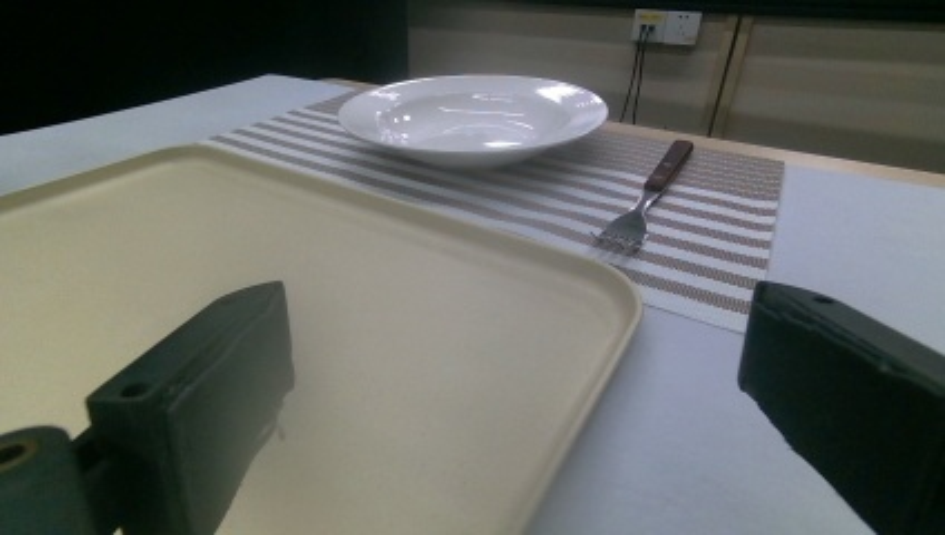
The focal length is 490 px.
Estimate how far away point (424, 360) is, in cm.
19.4
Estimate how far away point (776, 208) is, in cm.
30.3
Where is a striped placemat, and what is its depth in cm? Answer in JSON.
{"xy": [549, 197], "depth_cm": 32.1}
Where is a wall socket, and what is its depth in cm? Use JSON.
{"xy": [674, 25], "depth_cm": 128.8}
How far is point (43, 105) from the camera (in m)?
0.700
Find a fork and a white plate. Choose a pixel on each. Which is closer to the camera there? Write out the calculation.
Fork: at (625, 235), depth ≈ 27.7 cm
White plate: at (460, 121), depth ≈ 43.7 cm
Comparison: 27.7 < 43.7
Answer: fork
